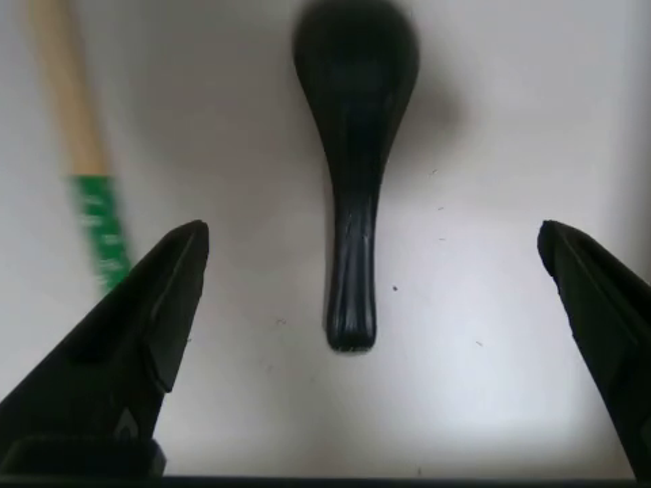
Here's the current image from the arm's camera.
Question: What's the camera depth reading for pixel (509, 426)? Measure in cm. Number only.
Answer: 22.6

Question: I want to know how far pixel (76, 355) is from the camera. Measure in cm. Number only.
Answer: 8.1

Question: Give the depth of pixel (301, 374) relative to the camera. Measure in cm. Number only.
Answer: 21.5

